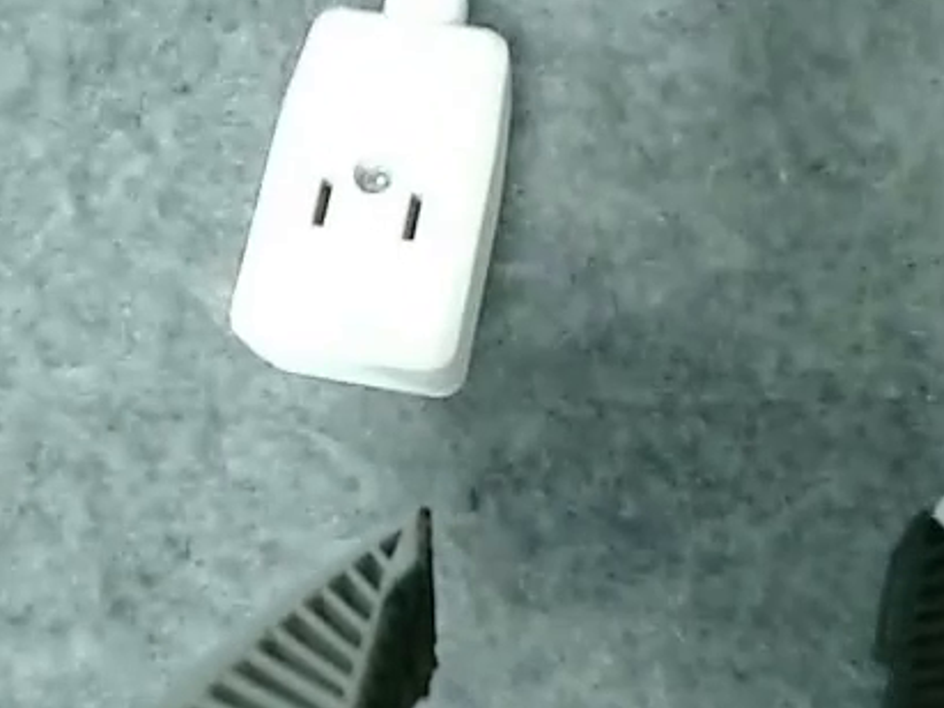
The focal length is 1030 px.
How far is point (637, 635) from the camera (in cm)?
15.1
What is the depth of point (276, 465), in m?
0.155
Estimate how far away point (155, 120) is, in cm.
15.9
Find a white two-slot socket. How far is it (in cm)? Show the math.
Pixel: (373, 231)
Edges: (270, 154), (499, 203)
Apparent span = sqrt((499 - 270)^2 + (203 - 154)^2) = 234 px
Real span ≈ 3.1 cm
Distance from the camera = focal length * real span / apparent span = 1030 * 3.1 / 234 = 13.6 cm
